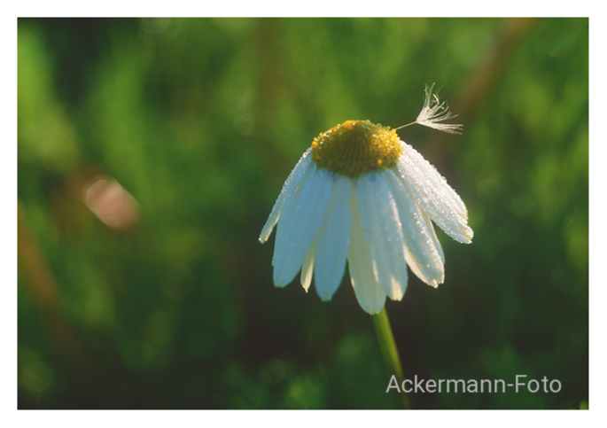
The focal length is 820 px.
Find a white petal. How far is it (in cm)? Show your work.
Location: (362, 265)
Opposite edges: (353, 187), (372, 314)
Size in pixels = √((372 - 353)² + (314 - 187)²) = 128 px
Physical size ≈ 1.2 cm
Distance from the camera = focal length × physical size / size in pixels = 820 × 1.2 / 128 = 7.7 cm
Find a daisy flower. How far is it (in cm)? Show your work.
Location: (366, 212)
Opposite edges: (274, 283), (460, 127)
Size in pixels = √((460 - 274)² + (283 - 127)²) = 243 px
Physical size ≈ 2.3 cm
Distance from the camera = focal length × physical size / size in pixels = 820 × 2.3 / 243 = 7.8 cm
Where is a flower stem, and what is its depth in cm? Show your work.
Location: (390, 350)
Opposite edges: (378, 314), (408, 408)
Size in pixels = √((408 - 378)² + (408 - 314)²) = 99 px
Physical size ≈ 1.0 cm
Distance from the camera = focal length × physical size / size in pixels = 820 × 1.0 / 99 = 8.3 cm
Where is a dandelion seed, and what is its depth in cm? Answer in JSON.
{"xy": [436, 113], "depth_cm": 9.6}
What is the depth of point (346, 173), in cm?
7.9
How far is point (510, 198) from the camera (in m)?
0.127
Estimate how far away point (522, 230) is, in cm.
12.4
